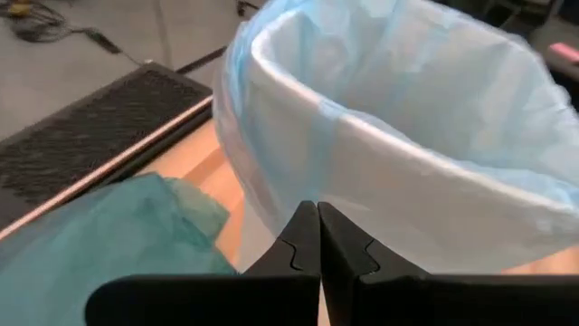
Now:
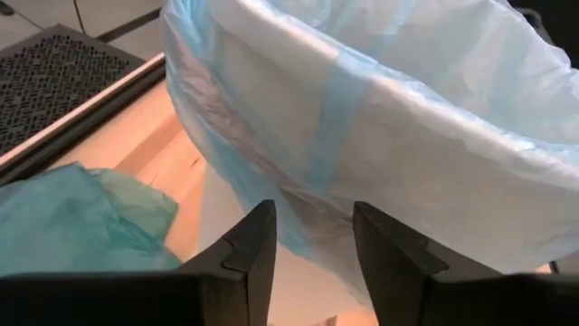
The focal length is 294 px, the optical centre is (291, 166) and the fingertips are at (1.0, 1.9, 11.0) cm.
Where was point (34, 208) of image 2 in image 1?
[123, 205]
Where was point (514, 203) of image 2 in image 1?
[464, 214]
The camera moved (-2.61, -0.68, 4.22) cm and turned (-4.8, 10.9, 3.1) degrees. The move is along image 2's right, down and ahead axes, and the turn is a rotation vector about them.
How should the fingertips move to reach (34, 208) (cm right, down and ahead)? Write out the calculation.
In image 1: (123, 205)
Lens distortion: small, but there's too little parallax to triangulate reliably
Depth: about 24.8 cm
Right of the camera: about -22.0 cm
Down from the camera: about 3.6 cm
Offset = (right, down, depth) - fingertips = (-22.0, 3.6, 24.8) - (1.0, 1.9, 11.0) = (-23.0, 1.7, 13.8) cm
Between the fingers? no
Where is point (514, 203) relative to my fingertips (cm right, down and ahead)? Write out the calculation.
In image 1: (464, 214)
Lens distortion: small
Corrected for the turn = (464, 214) rotated by (4.8, -10.9, -3.1) degrees = (396, 179)
Shift in x = 396 - 514 = -118 px
Pixels from centre = 396 - 291 = 105 px
Depth = (focal length * move right - pixels from centre * move ahead) / shift = (294 * (-2.61) - 105 * 4.22) / (-118) = (-767.34 - 443.1) / (-118) = -1210.44 / (-118) = 10.3 cm
Right of the camera = (x - centre x) * depth / focal length = (514 - 291) * 10.3 / 294 = 7.8 cm
Down from the camera = (y - centre y) * depth / focal length = (203 - 166) * 10.3 / 294 = 1.3 cm
Offset = (right, down, depth) - fingertips = (7.8, 1.3, 10.3) - (1.0, 1.9, 11.0) = (6.8, -0.6, -0.7) cm
Between the fingers? no
